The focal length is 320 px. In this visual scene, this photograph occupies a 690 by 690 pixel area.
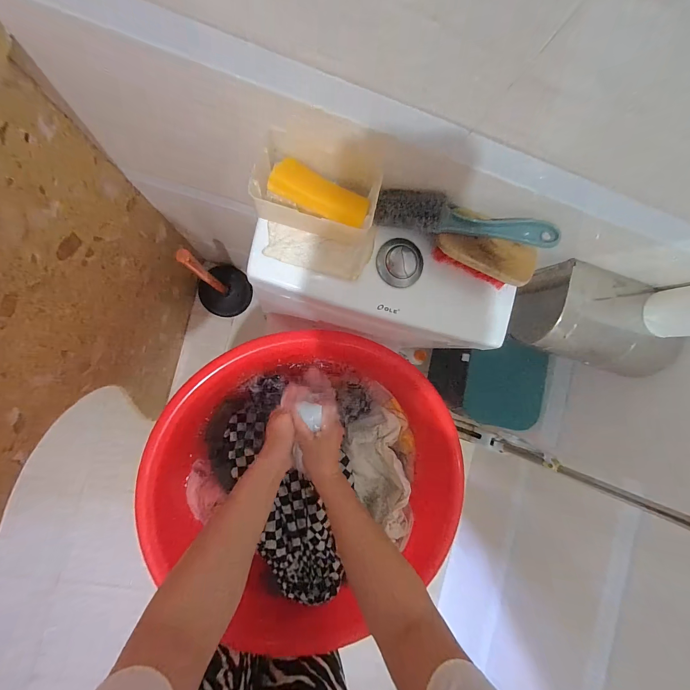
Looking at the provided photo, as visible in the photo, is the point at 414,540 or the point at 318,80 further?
the point at 414,540

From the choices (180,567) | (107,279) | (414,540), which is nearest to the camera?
(180,567)

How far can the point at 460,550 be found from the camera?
1198 millimetres

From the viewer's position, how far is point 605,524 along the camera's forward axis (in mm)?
740

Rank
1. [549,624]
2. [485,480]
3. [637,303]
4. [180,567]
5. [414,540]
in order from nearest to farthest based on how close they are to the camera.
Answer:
1. [180,567]
2. [637,303]
3. [414,540]
4. [549,624]
5. [485,480]

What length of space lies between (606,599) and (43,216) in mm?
1255

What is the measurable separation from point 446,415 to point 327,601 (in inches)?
16.24

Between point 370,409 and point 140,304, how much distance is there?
524 mm

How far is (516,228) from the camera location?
0.344 metres

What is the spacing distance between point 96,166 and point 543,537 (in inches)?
50.91

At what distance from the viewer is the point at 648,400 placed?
50.1cm

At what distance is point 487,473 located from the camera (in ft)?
3.730

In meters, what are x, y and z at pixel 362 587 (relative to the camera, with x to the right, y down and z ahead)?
(0.022, 0.305, 0.399)

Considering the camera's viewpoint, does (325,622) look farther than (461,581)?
No

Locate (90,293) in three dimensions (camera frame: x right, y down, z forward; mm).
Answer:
(-403, -82, 500)

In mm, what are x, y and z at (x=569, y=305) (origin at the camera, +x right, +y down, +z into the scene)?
(300, -53, 423)

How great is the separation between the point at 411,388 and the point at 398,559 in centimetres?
27.0

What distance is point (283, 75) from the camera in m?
0.267

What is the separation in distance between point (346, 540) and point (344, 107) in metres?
0.496

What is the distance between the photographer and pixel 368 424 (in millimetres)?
615

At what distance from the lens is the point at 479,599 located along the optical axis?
1064 mm

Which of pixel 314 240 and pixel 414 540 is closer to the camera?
pixel 314 240

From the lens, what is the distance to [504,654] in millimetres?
945
